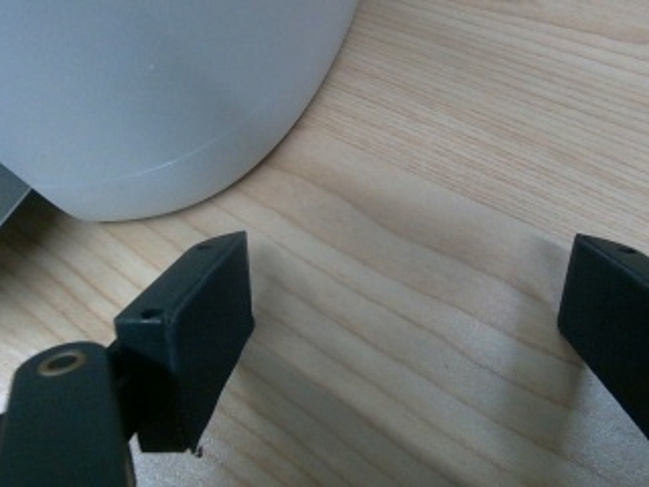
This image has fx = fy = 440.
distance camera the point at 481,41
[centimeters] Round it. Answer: 15cm
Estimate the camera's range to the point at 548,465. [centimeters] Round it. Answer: 9cm
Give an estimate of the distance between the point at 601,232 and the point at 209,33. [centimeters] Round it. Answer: 11cm
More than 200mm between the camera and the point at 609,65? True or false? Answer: false
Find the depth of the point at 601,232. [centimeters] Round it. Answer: 11cm
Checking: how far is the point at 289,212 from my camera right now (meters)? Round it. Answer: 0.12m
